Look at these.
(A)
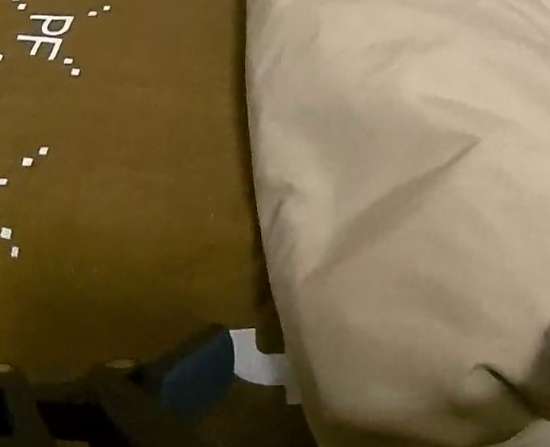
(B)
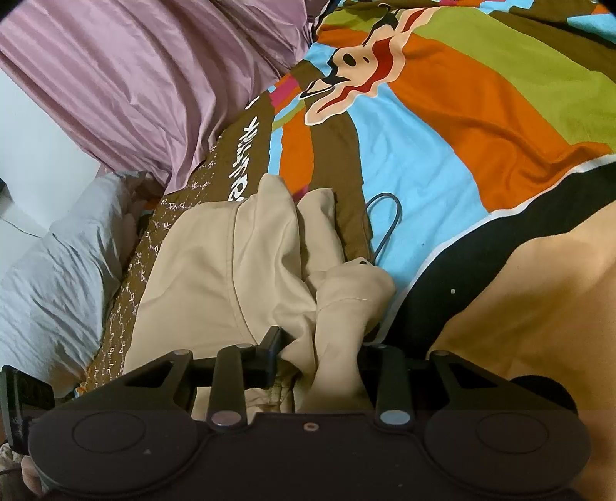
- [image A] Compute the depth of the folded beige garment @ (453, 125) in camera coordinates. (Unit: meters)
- 0.17 m
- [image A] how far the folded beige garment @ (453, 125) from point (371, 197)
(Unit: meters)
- 0.04 m
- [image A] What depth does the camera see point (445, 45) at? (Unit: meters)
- 0.20 m
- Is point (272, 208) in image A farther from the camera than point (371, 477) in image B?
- yes
